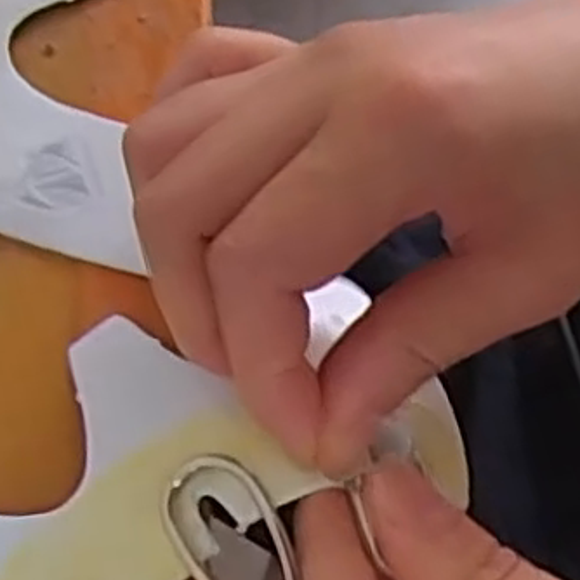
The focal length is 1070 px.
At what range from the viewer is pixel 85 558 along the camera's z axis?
0.206 m

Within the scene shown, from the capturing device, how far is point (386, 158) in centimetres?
18.3

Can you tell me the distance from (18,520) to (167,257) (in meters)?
0.061

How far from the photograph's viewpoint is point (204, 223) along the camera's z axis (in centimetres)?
19.5

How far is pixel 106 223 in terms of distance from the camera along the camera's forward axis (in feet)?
0.805

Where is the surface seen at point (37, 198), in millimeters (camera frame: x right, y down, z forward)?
(-60, -21, 247)

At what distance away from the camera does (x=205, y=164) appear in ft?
0.649

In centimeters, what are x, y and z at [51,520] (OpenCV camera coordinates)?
(-4.7, 4.5, 20.8)

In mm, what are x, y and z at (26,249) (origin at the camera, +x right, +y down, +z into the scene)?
(-61, -9, 244)

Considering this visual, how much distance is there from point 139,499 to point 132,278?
54 mm

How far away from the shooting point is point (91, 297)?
0.789ft

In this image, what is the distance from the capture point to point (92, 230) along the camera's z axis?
0.245 m

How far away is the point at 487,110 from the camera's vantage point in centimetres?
18.4

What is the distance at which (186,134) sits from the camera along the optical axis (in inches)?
8.08
